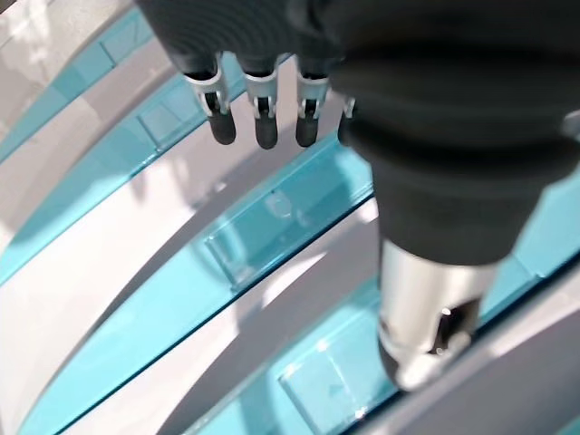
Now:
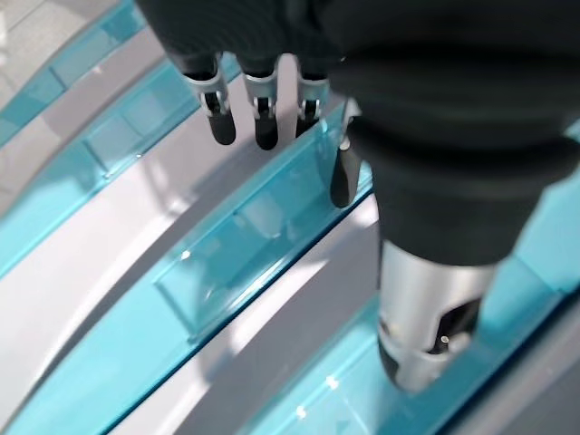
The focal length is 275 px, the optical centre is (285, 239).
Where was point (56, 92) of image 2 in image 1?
[106, 67]
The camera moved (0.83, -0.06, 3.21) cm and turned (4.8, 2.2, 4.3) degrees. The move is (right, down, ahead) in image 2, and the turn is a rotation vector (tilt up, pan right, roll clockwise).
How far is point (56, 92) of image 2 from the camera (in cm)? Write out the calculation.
Match in image 1: (106, 67)
Lens distortion: small
With the camera's turn undone = (106, 67) rotated by (-4.8, -2.2, -4.3) degrees = (88, 107)
Parallax in x = 88 - 56 = 32 px
Pixels from centre = 88 - 285 = -197 px
Depth = (focal length · move right - pixels from centre · move ahead) / parallax = (275 · 0.83 - (-197) · 3.21) / 32 = (228.25 - (-632.37)) / 32 = 860.62 / 32 = 26.9 cm
